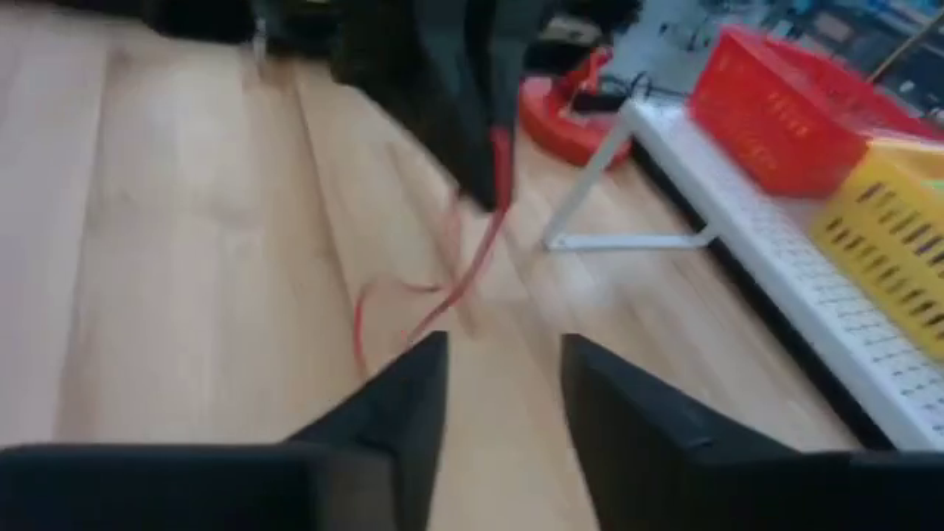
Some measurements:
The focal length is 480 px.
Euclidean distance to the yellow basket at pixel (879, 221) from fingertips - 9.5 inches
